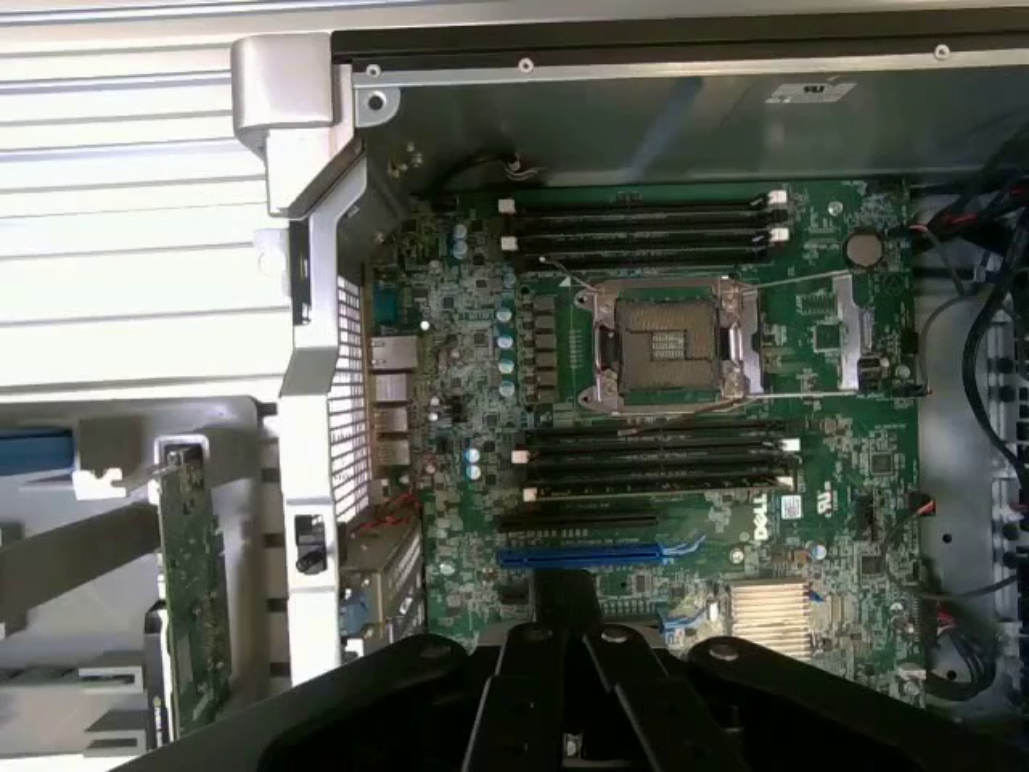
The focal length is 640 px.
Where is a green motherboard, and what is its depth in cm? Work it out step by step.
Pixel: (748, 446)
Endpoints: (403, 453), (917, 441)
Size in the image = √((917 − 403)² + (453 − 441)²) = 514 px
Physical size ≈ 28.9 cm
Depth = focal length × physical size ÷ size in the image = 640 × 28.9 ÷ 514 = 36.0 cm
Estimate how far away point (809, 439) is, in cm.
35.5
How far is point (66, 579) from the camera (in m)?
0.292
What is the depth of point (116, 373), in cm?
37.9
